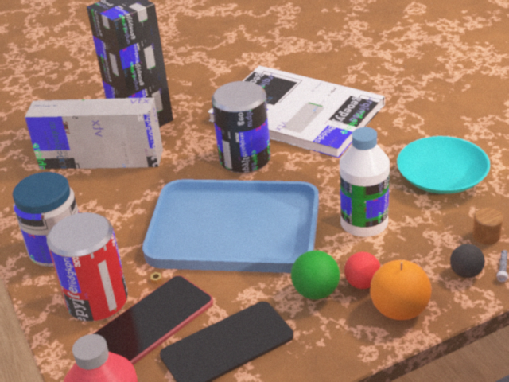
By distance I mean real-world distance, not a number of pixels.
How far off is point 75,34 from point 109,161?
17.20 inches

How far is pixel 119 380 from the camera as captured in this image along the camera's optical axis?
787 millimetres

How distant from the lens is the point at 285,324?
979mm

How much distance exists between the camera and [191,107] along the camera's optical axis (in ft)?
4.479

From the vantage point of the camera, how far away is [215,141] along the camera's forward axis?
1.288 meters

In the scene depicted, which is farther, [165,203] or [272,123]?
[272,123]

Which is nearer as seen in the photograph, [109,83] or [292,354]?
[292,354]

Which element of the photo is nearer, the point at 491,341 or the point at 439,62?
the point at 439,62

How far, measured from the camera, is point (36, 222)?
1.045m

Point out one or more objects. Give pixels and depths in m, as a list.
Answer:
- jar [42, 211]: 1.039 m
- ball [467, 261]: 1.000 m

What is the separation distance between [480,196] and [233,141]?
335 millimetres

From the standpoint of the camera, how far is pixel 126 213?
1.170 m

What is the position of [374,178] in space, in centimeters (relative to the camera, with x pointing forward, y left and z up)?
(104.2, -14.3, 1.5)

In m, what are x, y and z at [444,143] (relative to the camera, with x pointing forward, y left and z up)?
(1.208, -0.262, 0.065)

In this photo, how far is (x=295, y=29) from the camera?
5.055ft

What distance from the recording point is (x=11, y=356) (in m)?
1.842

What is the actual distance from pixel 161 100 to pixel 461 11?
589 mm

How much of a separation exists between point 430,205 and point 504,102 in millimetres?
275
